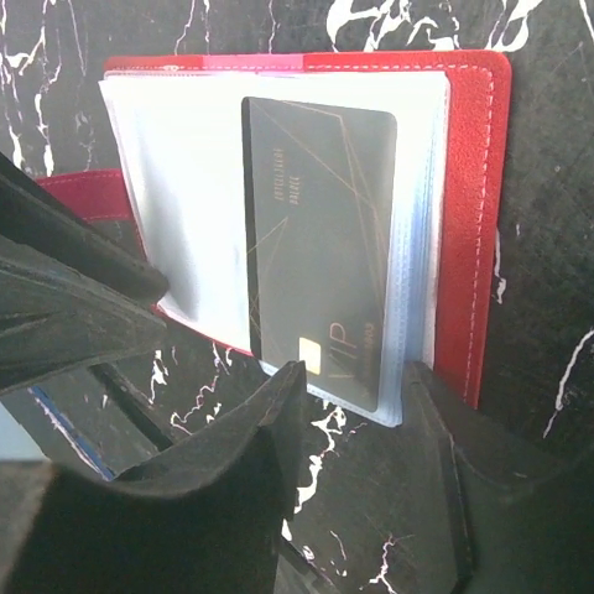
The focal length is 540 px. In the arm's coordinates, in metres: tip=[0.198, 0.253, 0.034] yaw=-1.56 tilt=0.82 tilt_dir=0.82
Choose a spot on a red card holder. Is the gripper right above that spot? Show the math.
Red card holder: at (90, 191)
Going straight down, the gripper lands at: (375, 357)
Gap right in the image ~ -0.139 m
Gap up in the image ~ 0.038 m
Image right, in the arm's axes = (cos(yaw), sin(yaw)) = (cos(-1.56), sin(-1.56)) = (0.011, -1.000)
Image up, in the arm's axes = (-sin(yaw), cos(yaw)) = (1.000, 0.011)
Move = gap right * image right + gap up * image up = -0.139 * (0.011, -1.000) + 0.038 * (1.000, 0.011) = (0.036, 0.139) m
New position = tip + move = (0.198, 0.253) + (0.036, 0.139) = (0.234, 0.392) m
Distance to move = sqrt(0.036**2 + 0.139**2) = 0.144 m
Lined up (within 0.02 m)? 0.144 >= 0.02, so no
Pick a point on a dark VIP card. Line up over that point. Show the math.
Dark VIP card: at (317, 147)
Going straight down, the gripper lands at: (375, 357)
Gap right in the image ~ -0.020 m
Gap up in the image ~ 0.058 m
Image right, in the arm's axes = (cos(yaw), sin(yaw)) = (cos(-1.56), sin(-1.56)) = (0.011, -1.000)
Image up, in the arm's axes = (-sin(yaw), cos(yaw)) = (1.000, 0.011)
Move = gap right * image right + gap up * image up = -0.020 * (0.011, -1.000) + 0.058 * (1.000, 0.011) = (0.058, 0.021) m
New position = tip + move = (0.198, 0.253) + (0.058, 0.021) = (0.256, 0.274) m
Distance to move = sqrt(0.058**2 + 0.021**2) = 0.062 m
Already lined up (within 0.02 m)? 0.062 >= 0.02, so no
